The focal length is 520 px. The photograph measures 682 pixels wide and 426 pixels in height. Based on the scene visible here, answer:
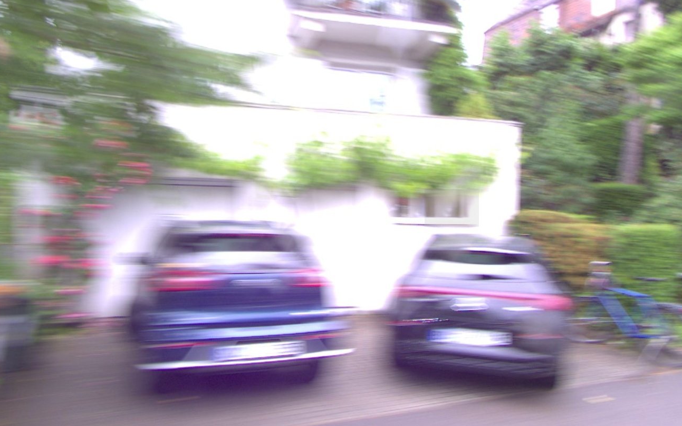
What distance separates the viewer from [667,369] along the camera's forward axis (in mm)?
6155

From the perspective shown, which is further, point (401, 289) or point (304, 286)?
point (401, 289)

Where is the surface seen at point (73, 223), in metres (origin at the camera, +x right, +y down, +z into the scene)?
(-4.20, 0.15, 7.83)

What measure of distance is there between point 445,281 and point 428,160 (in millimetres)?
5118

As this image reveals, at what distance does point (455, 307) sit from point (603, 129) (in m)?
10.8

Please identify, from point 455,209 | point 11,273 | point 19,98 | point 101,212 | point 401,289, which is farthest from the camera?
point 455,209

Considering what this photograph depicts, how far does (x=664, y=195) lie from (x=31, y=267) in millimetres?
10326

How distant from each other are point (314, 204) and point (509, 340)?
202 inches

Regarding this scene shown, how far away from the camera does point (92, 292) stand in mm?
7947

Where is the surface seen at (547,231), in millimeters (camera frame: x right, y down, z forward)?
(3314, 299, 8714)

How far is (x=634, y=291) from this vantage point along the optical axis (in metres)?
6.94

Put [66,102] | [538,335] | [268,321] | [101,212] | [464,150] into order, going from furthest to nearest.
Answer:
1. [464,150]
2. [101,212]
3. [538,335]
4. [268,321]
5. [66,102]

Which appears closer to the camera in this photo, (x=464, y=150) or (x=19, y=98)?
(x=19, y=98)

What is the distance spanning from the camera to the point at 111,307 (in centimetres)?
818

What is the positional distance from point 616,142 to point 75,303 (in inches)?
500

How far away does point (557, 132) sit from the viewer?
11.9 m

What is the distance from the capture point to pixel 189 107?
12.8 ft

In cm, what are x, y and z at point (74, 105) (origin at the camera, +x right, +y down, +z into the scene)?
(-143, -55, 271)

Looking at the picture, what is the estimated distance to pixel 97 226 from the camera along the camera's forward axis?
8.13m

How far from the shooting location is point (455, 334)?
4661 mm

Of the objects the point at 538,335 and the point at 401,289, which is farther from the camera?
the point at 401,289

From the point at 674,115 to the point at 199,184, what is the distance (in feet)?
28.1

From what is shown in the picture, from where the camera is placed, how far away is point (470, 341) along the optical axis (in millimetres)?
4677
